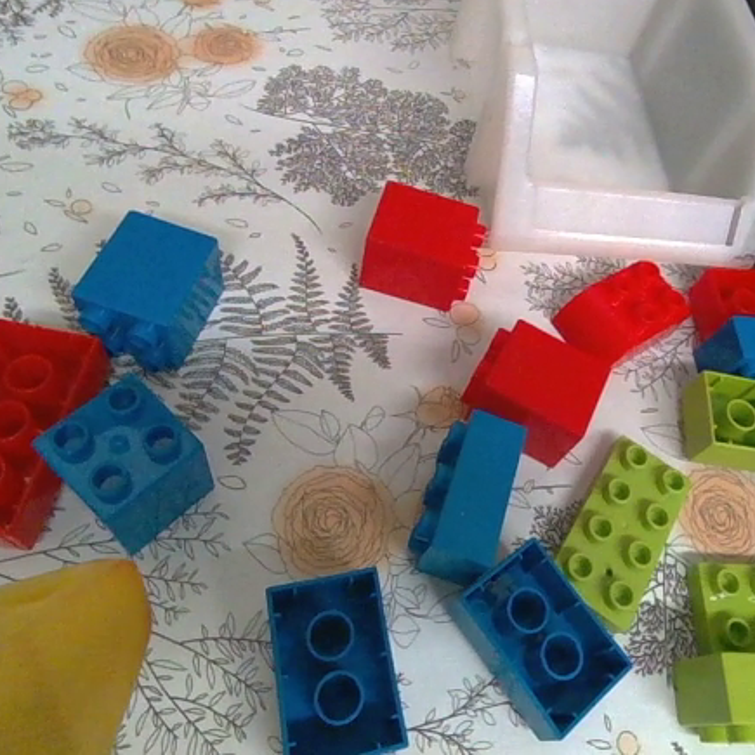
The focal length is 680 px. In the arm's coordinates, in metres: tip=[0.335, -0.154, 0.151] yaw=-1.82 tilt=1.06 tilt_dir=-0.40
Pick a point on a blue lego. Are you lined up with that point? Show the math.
Blue lego: at (334, 660)
Where the gripper would land if lowered straight down: (379, 687)
Offset right in the image ≈ -0.013 m
Offset up in the image ≈ 0.007 m
Image right, in the arm's axes = (cos(yaw), sin(yaw)) = (cos(-1.82), sin(-1.82)) = (-0.247, -0.969)
Image up, in the arm's axes = (-sin(yaw), cos(yaw)) = (0.969, -0.247)
Move = offset right × image right + offset up × image up = -0.013 × (-0.247, -0.969) + 0.007 × (0.969, -0.247) = (0.010, 0.011) m
New position = tip + move = (0.335, -0.154) + (0.010, 0.011) = (0.345, -0.143) m
Length of the move = √(0.010² + 0.011²) = 0.015 m
Lined up (within 0.02 m)? 0.015 < 0.02, so yes
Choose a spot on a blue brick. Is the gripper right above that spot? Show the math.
Blue brick: at (554, 658)
Where the gripper would land if lowered straight down: (379, 687)
Offset right in the image ≈ 0.054 m
Offset up in the image ≈ 0.010 m
Image right, in the arm's axes = (cos(yaw), sin(yaw)) = (cos(-1.82), sin(-1.82)) = (-0.247, -0.969)
Image up, in the arm's axes = (-sin(yaw), cos(yaw)) = (0.969, -0.247)
Move = offset right × image right + offset up × image up = 0.054 × (-0.247, -0.969) + 0.010 × (0.969, -0.247) = (-0.004, -0.055) m
New position = tip + move = (0.335, -0.154) + (-0.004, -0.055) = (0.331, -0.209) m
Length of the move = √((-0.004)² + (-0.055)²) = 0.055 m
Lined up (within 0.02 m)? 0.055 ≥ 0.02, so no
